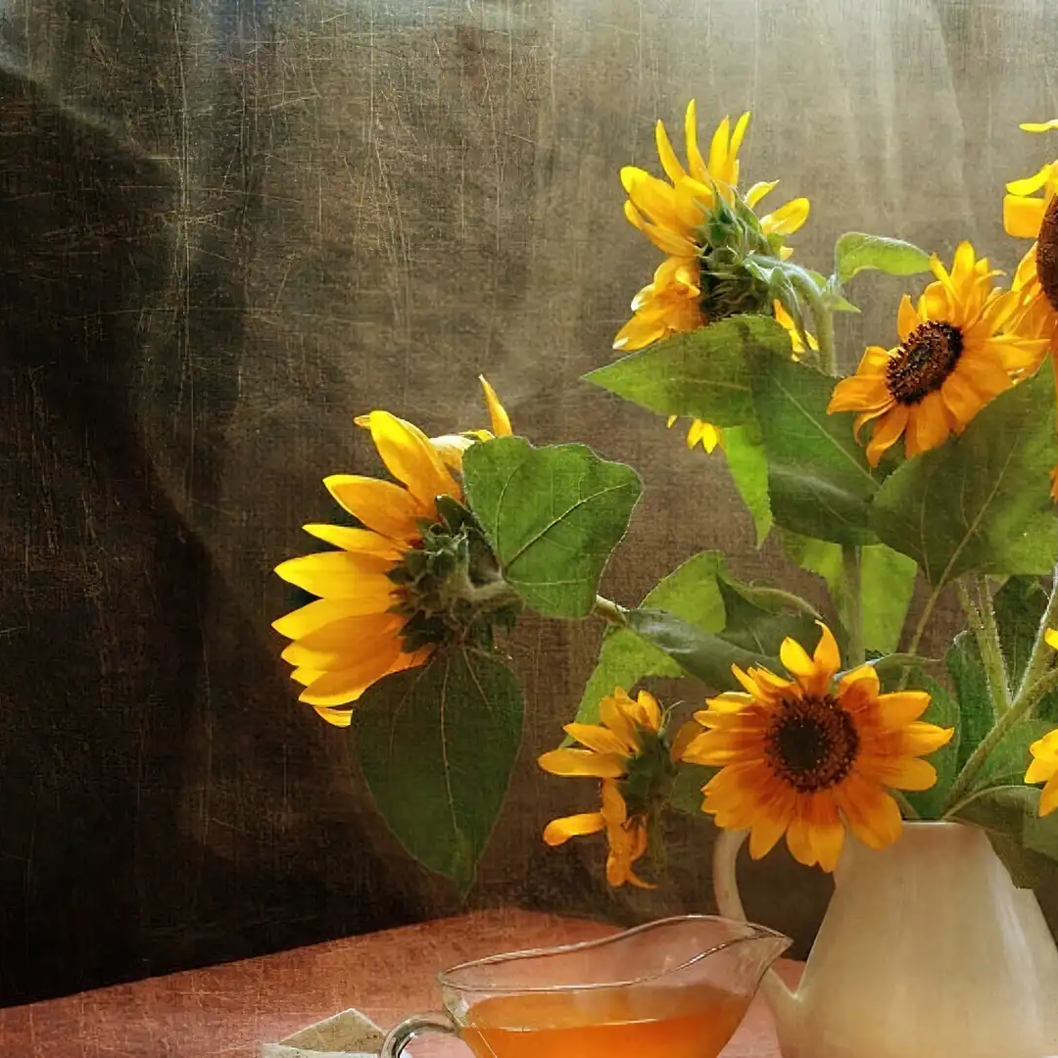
[request] What's the camera depth reading for the spot at pixel 880,797? Report lengths in cm. Round it. Answer in a sentence.
[reply] From where the picture was taken, the spot at pixel 880,797 is about 120 cm away.
[request] Camera-to-bouquet of sunflowers range? Report lengths in cm. Round it. Answer in a sentence.
[reply] Relative to the camera, the bouquet of sunflowers sits at a depth of 124 cm.
[request] what is distance of the green leaf at 441,755 to the camera
Report lengths in cm. Round it. Answer in a sentence.
[reply] The green leaf at 441,755 is at a depth of 117 cm.
[request] From where this photo was taken, how far away is the spot at pixel 392,694? Report lengths in cm. Round it. Answer in a sentence.
[reply] The range from the camera to the spot at pixel 392,694 is 117 cm.
